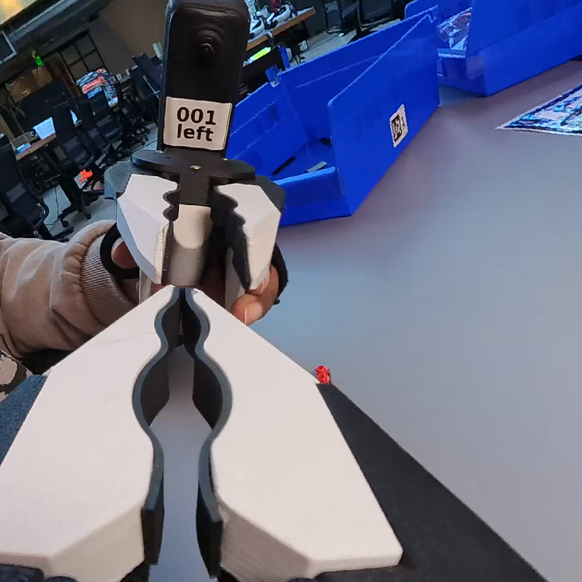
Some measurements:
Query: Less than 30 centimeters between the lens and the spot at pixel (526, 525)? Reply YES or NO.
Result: YES
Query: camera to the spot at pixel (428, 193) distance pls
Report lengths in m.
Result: The spot at pixel (428, 193) sits about 0.447 meters away.
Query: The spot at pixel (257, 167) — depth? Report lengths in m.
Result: The spot at pixel (257, 167) sits about 0.650 meters away.
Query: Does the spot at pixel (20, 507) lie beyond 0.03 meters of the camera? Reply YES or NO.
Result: YES
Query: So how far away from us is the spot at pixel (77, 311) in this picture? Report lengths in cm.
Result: About 34.7 centimeters.
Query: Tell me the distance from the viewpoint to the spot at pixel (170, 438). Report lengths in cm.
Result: It's roughly 27.8 centimeters from the lens.
